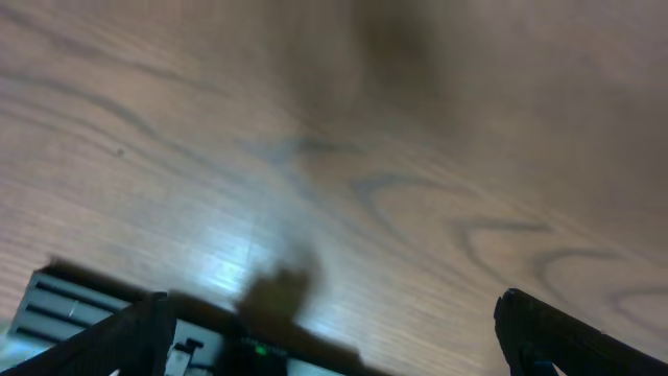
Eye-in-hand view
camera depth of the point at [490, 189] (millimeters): 352
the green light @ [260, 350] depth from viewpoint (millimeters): 298
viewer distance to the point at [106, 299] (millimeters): 296
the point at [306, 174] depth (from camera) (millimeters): 331
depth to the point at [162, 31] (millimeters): 316
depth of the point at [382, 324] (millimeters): 340
